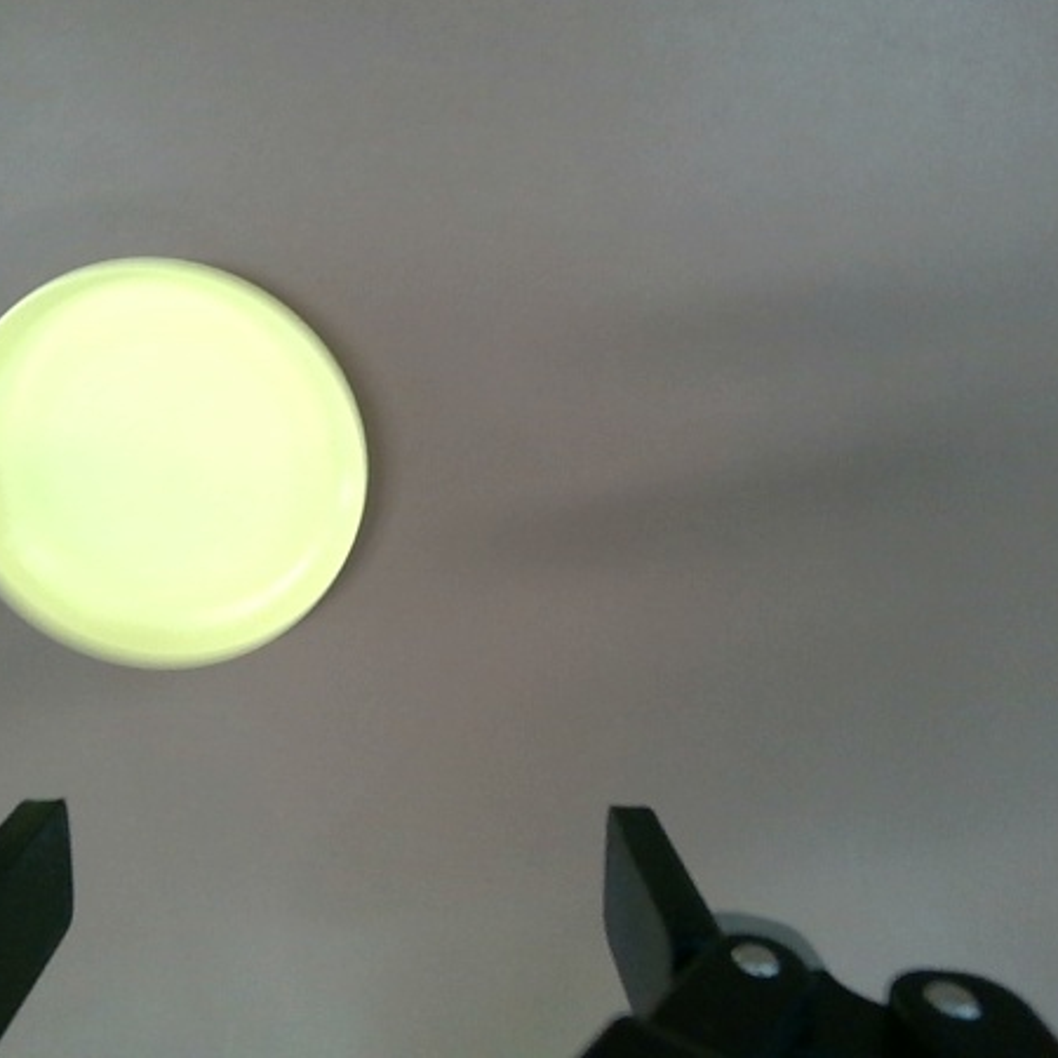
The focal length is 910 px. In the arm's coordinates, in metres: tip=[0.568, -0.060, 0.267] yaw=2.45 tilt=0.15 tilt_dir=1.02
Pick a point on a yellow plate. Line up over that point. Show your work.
Yellow plate: at (153, 440)
Where the gripper would land: (365, 479)
Gap right in the image: about -0.095 m
Gap up in the image: about 0.017 m
Image right, in the arm's axes = (cos(yaw), sin(yaw)) = (cos(2.45), sin(2.45)) = (-0.770, 0.638)
Image up, in the arm's axes = (-sin(yaw), cos(yaw)) = (-0.638, -0.770)
Move = gap right * image right + gap up * image up = -0.095 * (-0.770, 0.638) + 0.017 * (-0.638, -0.770) = (0.062, -0.074) m
Target = tip + move = (0.568, -0.060) + (0.062, -0.074) = (0.630, -0.134) m
Length of the move = sqrt(0.062^2 + (-0.074)^2) = 0.097 m
Lined up to begin with (within 0.02 m)? 0.097 >= 0.02, so no
